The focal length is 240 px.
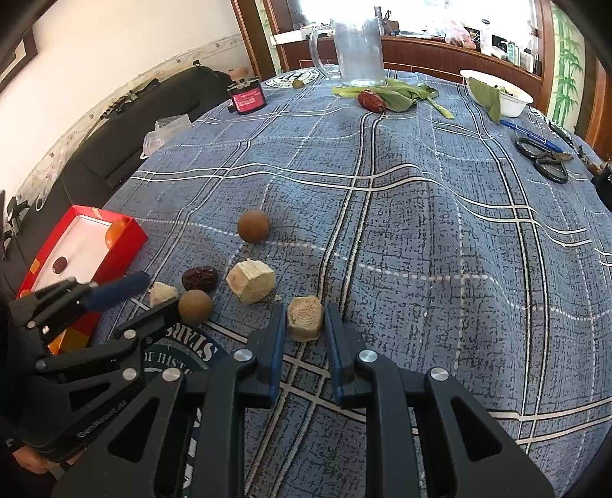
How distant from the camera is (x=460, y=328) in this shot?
0.10 metres

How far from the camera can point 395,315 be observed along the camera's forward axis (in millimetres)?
116

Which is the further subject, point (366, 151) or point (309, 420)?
point (366, 151)

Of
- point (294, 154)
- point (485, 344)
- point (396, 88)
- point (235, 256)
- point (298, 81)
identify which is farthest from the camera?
point (298, 81)

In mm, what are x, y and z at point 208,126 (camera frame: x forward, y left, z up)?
(338, 161, 216)

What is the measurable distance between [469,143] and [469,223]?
15.2 cm

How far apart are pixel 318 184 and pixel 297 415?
16.8 cm

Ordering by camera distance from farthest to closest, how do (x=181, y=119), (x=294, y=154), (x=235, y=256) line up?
(x=181, y=119), (x=294, y=154), (x=235, y=256)

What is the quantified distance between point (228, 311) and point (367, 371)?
0.316 ft

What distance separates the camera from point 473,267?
0.10 m

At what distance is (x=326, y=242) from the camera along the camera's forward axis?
0.489ft

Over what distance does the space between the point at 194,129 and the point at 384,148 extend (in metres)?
0.34

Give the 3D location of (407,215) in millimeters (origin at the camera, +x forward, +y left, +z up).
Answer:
(148, -71, 26)

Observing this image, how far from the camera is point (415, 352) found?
102mm

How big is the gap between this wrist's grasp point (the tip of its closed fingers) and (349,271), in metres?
0.04

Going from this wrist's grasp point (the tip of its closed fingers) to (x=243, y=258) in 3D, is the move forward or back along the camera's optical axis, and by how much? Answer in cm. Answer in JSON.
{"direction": "forward", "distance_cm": 3.0}

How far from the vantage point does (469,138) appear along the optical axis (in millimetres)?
200

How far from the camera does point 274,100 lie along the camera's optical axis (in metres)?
0.36

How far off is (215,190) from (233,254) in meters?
0.09

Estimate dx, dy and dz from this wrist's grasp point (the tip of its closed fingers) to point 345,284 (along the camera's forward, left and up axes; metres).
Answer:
(0.003, -0.023, 0.019)

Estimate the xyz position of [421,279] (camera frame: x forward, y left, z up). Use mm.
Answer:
(124, -69, -15)

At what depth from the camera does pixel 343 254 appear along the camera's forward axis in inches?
5.66

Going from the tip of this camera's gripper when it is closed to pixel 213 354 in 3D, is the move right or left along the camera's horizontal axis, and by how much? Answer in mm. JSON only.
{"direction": "left", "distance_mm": 54}

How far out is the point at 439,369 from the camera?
66mm

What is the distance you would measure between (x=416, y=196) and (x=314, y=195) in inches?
3.12

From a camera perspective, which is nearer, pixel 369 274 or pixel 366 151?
pixel 369 274

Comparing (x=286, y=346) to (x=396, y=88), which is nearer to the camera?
(x=286, y=346)
